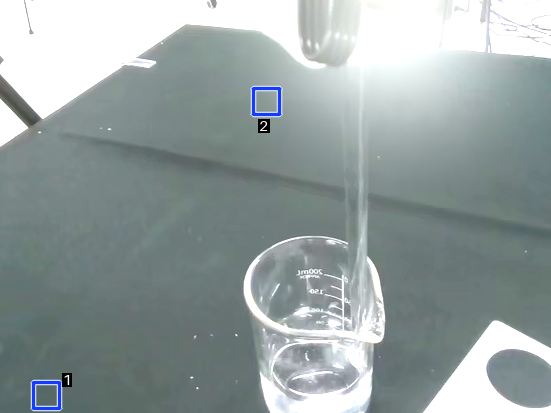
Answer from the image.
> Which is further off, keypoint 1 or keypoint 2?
That's keypoint 2.
